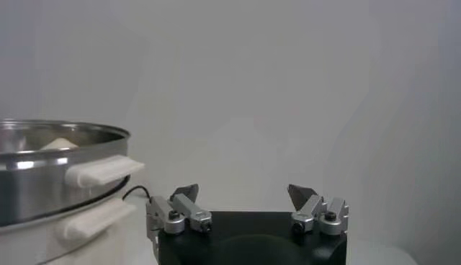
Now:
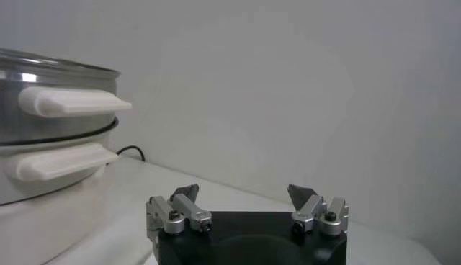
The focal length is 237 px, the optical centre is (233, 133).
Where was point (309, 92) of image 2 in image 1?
[290, 126]
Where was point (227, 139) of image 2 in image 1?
[223, 172]
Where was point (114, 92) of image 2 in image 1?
[127, 153]
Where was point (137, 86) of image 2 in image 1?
[138, 131]
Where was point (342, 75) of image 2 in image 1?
[315, 109]
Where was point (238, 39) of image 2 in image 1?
[224, 85]
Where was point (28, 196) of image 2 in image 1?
[69, 250]
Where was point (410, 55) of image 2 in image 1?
[369, 90]
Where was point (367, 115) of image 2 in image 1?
[341, 141]
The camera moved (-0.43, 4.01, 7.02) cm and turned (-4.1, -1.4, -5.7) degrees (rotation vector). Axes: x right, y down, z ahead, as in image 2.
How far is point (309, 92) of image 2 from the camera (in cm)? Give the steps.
Match in image 1: (290, 126)
Lens distortion: small
Corrected for the turn = (290, 126) rotated by (4.1, 1.4, 5.7) degrees = (298, 115)
Shift in y = 115 - 92 = 23 px
Pixels from centre = 115 - 133 = -18 px
Depth = (focal length × move down - pixels from centre × move ahead) / shift = (237 × 4.01 - (-18) × 7.02) / 23 = (950.37 - (-126.36)) / 23 = 1076.73 / 23 = 46.8 cm
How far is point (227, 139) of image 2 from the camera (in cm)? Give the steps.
Match in image 1: (223, 172)
Lens distortion: small
Corrected for the turn = (223, 172) rotated by (4.1, 1.4, 5.7) degrees = (226, 154)
Shift in y = 154 - 139 = 15 px
Pixels from centre = 154 - 133 = 21 px
Depth = (focal length × move down - pixels from centre × move ahead) / shift = (237 × 4.01 - 21 × 7.02) / 15 = (950.37 - 147.42) / 15 = 802.95 / 15 = 53.5 cm
